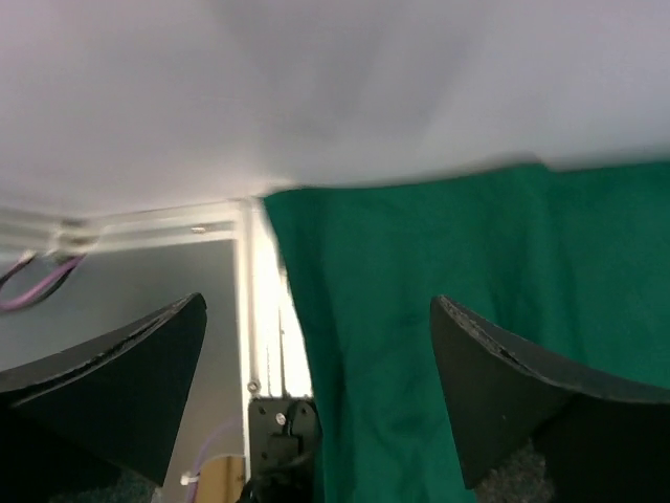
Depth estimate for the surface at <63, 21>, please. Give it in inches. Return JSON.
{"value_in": 6.0}
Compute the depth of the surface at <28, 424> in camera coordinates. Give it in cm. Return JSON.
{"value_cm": 6.4}
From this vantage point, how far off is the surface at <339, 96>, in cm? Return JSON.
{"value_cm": 21.6}
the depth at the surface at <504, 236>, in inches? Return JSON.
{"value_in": 13.6}
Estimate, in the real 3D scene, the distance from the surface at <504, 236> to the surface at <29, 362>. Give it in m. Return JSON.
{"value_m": 0.515}
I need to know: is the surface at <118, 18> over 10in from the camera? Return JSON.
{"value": false}
